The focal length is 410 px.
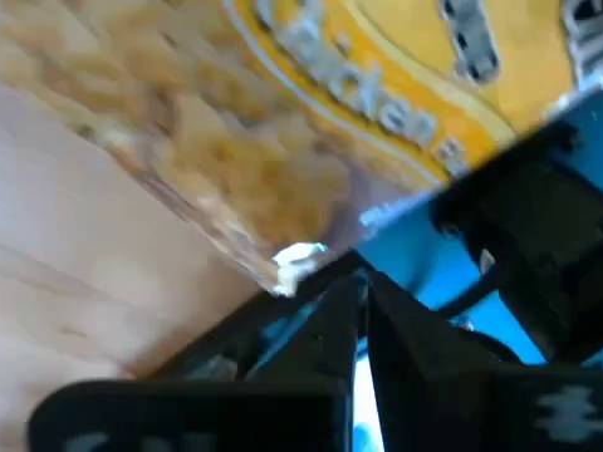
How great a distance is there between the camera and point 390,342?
0.08m

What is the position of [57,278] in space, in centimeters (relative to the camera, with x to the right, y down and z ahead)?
(-10.0, 2.1, 17.1)

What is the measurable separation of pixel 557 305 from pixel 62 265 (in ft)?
0.60

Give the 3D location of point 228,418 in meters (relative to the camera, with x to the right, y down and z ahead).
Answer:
(-0.006, 0.017, 0.036)

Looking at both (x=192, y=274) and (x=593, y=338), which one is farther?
(x=192, y=274)

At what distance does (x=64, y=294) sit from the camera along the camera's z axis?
17.6 cm

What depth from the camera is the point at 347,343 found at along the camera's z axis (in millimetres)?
69

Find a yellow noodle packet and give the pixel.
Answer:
(331,114)

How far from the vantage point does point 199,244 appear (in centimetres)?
17.5

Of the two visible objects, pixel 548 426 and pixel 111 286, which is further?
pixel 111 286

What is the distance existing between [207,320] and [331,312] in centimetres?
13.7

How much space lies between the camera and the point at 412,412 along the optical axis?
2.58 inches

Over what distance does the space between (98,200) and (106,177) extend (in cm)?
1.0

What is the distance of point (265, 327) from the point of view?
19.6cm

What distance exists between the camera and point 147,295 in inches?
7.32

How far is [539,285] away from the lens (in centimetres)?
13.8

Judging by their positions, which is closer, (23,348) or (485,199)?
(485,199)

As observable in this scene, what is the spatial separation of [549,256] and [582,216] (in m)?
0.02
